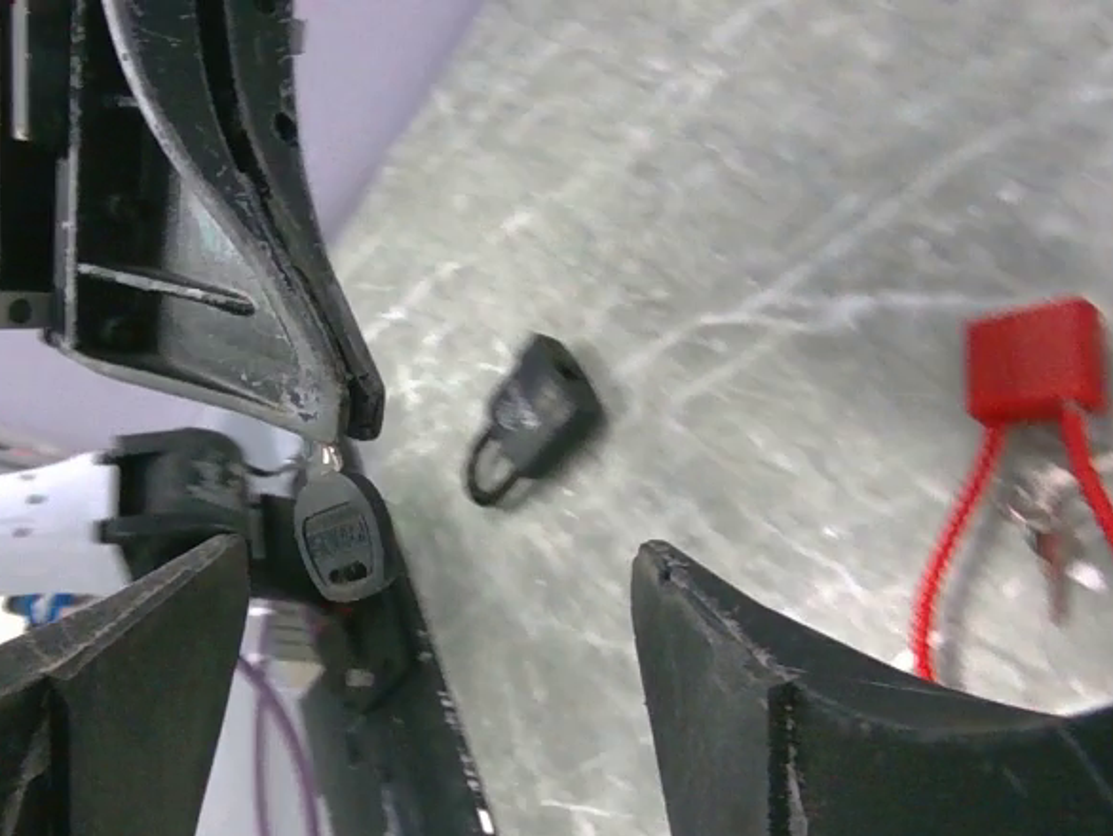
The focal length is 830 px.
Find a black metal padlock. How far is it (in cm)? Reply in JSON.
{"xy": [544, 409], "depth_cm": 38.7}
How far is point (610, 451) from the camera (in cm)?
38.3
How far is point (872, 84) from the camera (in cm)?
32.4
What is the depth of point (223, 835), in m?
0.562
